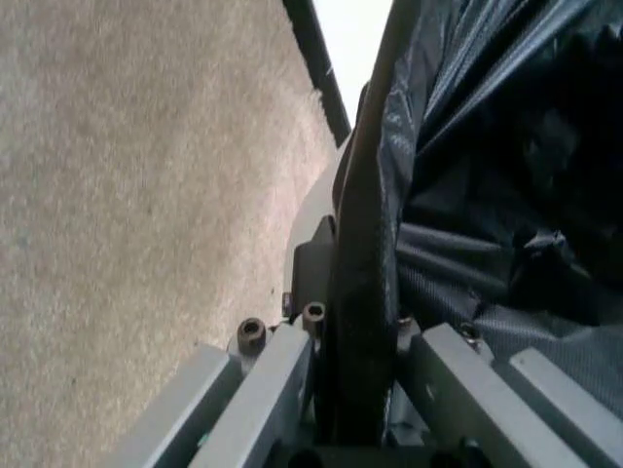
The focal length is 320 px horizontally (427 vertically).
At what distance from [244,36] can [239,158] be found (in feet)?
0.44

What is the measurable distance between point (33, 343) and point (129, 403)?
126 millimetres

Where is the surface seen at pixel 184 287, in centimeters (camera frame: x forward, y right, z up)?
(42.6, -16.8, -5.1)

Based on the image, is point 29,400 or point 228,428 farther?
point 29,400

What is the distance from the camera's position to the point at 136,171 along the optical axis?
13.57 inches

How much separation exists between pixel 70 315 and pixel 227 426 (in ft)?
1.06

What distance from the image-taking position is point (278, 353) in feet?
0.26

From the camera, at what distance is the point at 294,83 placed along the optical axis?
0.59 metres

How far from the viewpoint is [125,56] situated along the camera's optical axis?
1.043ft

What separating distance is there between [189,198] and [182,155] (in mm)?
43

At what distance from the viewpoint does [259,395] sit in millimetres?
69

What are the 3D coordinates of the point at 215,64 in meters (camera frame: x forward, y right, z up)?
(0.423, -0.126, 0.172)

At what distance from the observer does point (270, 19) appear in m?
0.51

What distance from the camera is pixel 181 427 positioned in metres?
0.07

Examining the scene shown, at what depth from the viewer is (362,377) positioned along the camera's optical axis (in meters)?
0.09

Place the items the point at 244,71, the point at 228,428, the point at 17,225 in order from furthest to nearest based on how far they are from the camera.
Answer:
the point at 244,71 > the point at 17,225 > the point at 228,428

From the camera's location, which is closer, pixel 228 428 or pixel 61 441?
pixel 228 428

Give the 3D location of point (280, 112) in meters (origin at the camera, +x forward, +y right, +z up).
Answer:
(0.566, -0.051, 0.165)

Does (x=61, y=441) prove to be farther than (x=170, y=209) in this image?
No

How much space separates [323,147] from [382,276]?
2.167ft

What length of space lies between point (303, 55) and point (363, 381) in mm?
586

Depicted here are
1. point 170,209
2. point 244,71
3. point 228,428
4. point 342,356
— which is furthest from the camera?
point 244,71

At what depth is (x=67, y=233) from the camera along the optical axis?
29.2 centimetres
